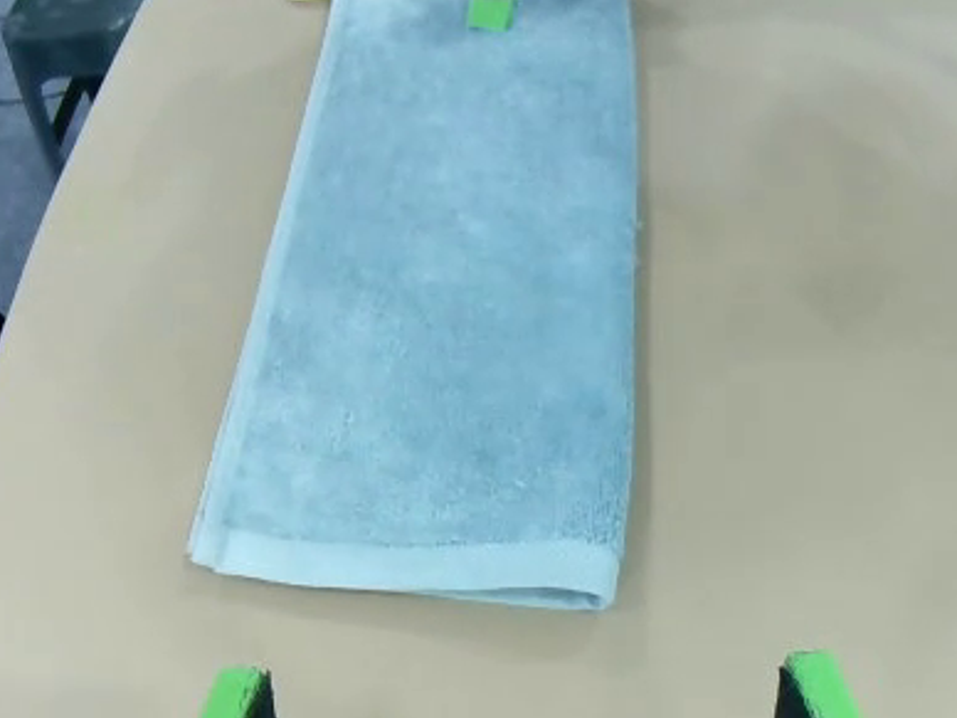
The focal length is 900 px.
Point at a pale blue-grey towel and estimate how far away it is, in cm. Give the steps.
Position in the image: (455, 297)
Endpoints: (267, 256), (633, 288)
Apparent span = √((633 - 267)² + (288 - 256)²) = 367 px
Real span ≈ 16.6 cm
Distance from the camera = focal length · real span / apparent span = 900 · 16.6 / 367 = 40.7 cm
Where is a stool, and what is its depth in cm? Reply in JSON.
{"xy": [109, 6], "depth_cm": 111.2}
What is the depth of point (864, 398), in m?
0.378
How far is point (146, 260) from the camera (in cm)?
39.5
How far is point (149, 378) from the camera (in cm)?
37.1
